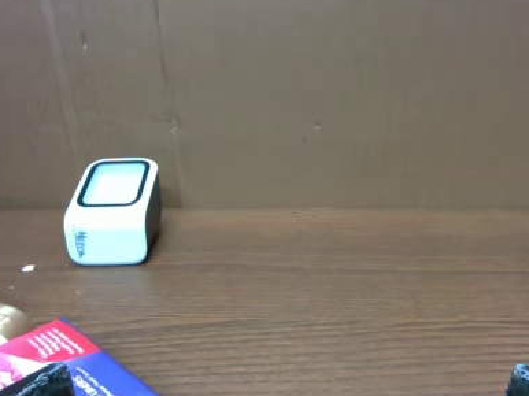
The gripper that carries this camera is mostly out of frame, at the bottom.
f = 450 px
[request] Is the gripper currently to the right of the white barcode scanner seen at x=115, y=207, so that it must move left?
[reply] yes
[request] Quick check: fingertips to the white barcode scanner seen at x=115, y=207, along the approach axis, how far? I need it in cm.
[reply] Approx. 38.5 cm.
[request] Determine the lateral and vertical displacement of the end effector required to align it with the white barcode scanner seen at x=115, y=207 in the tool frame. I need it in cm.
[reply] 19.3 cm to the left; 11.6 cm down.
